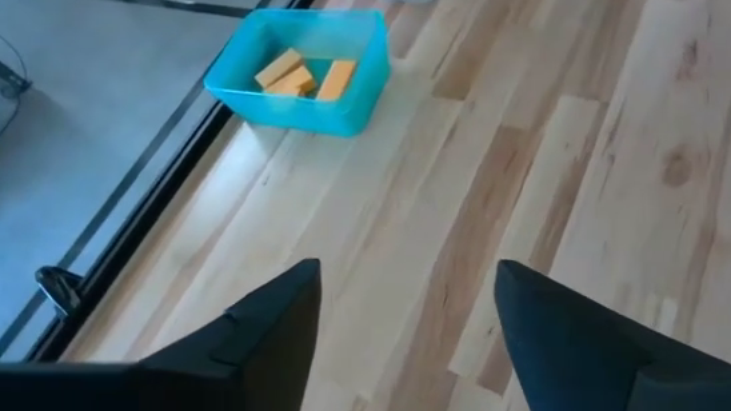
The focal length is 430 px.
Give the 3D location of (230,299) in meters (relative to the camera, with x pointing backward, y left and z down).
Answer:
(-0.418, 0.130, 0.090)

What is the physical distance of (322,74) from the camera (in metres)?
0.528

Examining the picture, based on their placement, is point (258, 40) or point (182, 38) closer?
point (258, 40)

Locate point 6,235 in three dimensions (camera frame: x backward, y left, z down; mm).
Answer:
(-1956, 1608, 134)

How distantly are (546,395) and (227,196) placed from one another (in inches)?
17.47

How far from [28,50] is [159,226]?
3115 millimetres

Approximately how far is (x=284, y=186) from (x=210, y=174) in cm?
10.6

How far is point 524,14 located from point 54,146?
243.2 centimetres

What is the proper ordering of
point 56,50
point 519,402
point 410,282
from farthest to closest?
point 56,50 > point 410,282 > point 519,402

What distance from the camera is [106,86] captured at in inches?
90.81

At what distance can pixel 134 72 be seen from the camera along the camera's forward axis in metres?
2.288

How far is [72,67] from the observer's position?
2.513 m

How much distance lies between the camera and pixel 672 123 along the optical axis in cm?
36.3

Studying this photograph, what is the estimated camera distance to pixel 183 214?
19.31 inches

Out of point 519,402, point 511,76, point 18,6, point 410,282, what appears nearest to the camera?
point 519,402

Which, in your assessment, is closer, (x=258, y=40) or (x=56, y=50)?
(x=258, y=40)

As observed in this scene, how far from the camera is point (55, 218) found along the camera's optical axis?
1910 mm

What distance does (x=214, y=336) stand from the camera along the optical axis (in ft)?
0.217

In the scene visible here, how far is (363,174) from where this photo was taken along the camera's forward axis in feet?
1.441

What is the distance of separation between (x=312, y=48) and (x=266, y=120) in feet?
0.377

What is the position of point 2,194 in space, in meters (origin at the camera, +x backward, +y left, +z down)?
(-2.117, 1.759, -0.055)

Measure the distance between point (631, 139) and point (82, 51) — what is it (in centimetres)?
303.5

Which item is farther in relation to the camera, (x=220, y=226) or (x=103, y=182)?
(x=103, y=182)
